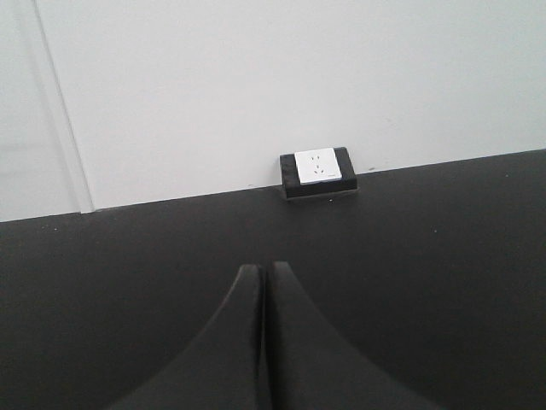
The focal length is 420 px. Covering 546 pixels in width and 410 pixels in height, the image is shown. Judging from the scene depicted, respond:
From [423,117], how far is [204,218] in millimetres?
509

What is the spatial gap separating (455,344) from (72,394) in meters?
0.382

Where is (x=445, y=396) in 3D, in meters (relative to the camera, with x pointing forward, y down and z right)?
(0.366, 0.181, 0.156)

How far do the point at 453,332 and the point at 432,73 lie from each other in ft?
1.961

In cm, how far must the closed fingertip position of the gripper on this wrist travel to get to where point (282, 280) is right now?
1.7

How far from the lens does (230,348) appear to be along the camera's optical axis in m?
0.075

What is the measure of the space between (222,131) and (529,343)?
2.119 ft

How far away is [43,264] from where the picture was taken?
2.275 ft

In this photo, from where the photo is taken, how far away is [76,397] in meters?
0.415

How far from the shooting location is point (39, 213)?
2.992 feet

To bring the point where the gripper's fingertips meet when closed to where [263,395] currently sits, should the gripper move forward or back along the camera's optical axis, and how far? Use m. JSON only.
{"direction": "forward", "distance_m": 0.265}

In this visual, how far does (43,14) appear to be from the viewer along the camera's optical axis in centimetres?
77.9

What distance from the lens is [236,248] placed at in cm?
66.6

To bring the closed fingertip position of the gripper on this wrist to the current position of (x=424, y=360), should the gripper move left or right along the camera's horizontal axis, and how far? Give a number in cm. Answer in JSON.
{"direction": "right", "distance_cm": 15.2}

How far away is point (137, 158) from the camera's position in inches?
35.21

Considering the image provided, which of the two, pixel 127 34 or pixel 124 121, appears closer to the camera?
pixel 127 34

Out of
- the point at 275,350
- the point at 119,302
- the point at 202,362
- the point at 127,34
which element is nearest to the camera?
the point at 202,362

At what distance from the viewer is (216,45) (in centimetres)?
82.3

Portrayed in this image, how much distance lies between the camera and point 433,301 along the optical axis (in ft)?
1.604

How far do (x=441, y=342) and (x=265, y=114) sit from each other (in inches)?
22.67

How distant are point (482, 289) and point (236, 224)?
40.2 centimetres

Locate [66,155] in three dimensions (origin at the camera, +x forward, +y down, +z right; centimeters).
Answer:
(87.4, -6.4, -40.5)

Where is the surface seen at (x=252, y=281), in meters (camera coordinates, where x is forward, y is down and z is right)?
(0.104, 0.023, -0.003)

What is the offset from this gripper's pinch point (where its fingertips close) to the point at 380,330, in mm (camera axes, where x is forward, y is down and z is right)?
(333, 123, 123)

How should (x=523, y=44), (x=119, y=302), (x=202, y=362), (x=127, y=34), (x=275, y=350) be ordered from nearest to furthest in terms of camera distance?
(x=202, y=362) < (x=275, y=350) < (x=119, y=302) < (x=127, y=34) < (x=523, y=44)

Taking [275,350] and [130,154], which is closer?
[275,350]

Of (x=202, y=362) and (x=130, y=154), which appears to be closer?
(x=202, y=362)
